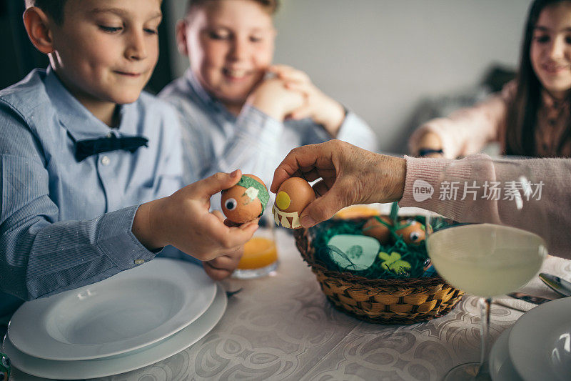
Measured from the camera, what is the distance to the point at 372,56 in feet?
8.64

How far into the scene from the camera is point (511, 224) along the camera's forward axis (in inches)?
17.3

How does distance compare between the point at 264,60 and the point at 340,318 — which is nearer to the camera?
the point at 340,318

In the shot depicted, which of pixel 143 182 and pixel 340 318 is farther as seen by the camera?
pixel 143 182

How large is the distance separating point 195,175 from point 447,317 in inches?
40.1

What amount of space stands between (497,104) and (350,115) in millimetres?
818

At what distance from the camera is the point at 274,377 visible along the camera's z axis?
0.51 meters

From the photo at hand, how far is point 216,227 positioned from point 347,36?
241cm

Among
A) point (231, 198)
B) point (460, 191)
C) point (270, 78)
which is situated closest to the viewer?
point (460, 191)

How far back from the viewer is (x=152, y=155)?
101 cm

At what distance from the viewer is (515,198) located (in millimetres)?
456

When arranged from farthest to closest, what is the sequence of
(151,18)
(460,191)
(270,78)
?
(270,78), (151,18), (460,191)

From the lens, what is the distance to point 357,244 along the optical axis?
70 cm

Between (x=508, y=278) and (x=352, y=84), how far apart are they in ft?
7.97

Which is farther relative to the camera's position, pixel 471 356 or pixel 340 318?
pixel 340 318

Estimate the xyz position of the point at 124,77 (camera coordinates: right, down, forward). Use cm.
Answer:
(-35, -25, 80)

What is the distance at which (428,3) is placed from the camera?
8.18ft

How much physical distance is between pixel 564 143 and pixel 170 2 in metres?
2.73

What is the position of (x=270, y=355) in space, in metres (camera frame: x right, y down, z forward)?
(-0.02, 0.25, 0.56)

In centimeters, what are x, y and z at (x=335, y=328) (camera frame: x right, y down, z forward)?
(8, 23, 61)

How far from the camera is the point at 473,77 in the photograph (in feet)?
8.61

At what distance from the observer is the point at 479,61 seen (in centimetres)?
258

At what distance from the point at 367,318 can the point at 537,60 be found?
1.30 metres
